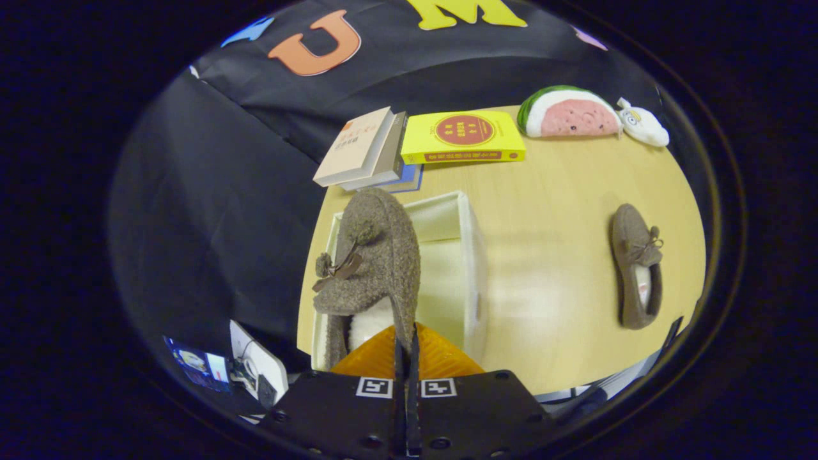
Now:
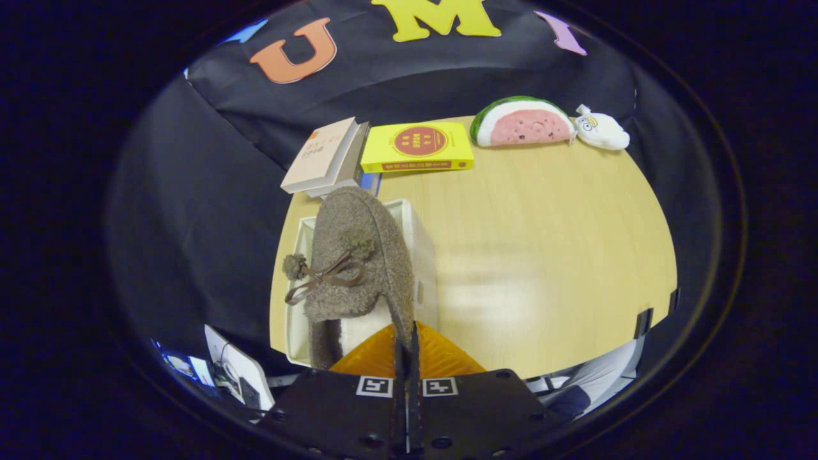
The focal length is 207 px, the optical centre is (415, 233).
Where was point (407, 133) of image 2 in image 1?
[450, 122]
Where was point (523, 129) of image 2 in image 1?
[574, 119]
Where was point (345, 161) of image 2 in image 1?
[383, 152]
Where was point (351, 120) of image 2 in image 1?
[387, 110]
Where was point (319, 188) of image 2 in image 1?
[356, 181]
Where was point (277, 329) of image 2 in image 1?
[305, 325]
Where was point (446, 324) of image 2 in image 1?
[493, 335]
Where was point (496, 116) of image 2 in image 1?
[545, 105]
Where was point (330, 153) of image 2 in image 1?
[365, 143]
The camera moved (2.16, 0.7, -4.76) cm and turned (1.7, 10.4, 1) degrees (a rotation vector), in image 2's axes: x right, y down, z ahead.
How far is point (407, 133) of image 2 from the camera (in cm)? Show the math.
In image 1: (450, 122)
Lens distortion: too large to triangulate
Estimated depth ≈ 49.6 cm
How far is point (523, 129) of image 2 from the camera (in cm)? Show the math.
In image 1: (574, 119)
Lens distortion: too large to triangulate
Estimated depth ≈ 39.6 cm
